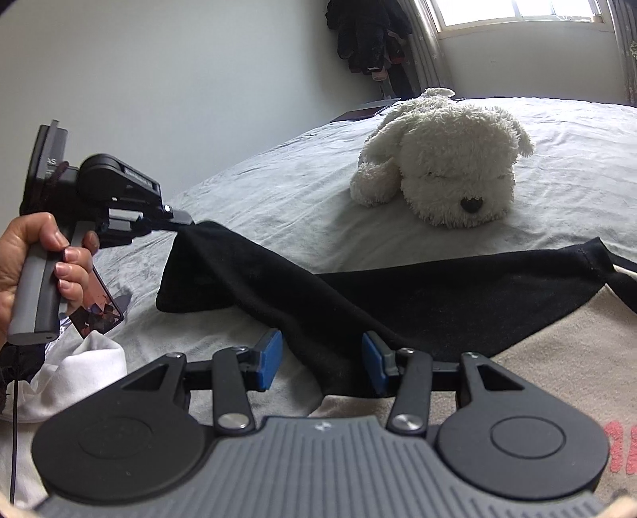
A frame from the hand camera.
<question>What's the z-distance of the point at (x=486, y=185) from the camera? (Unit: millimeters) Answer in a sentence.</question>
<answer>Its depth is about 229 millimetres.</answer>
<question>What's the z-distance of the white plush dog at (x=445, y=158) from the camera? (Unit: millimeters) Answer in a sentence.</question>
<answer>The white plush dog at (x=445, y=158) sits about 232 millimetres away.</answer>
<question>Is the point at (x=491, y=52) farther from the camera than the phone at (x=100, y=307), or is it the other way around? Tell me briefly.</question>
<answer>The point at (x=491, y=52), by depth.</answer>
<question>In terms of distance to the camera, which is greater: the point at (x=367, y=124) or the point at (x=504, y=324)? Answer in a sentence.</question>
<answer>The point at (x=367, y=124) is more distant.</answer>
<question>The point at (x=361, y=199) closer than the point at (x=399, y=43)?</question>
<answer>Yes</answer>
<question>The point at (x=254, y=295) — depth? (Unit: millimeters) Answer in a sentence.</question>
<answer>It's 218 millimetres away.</answer>
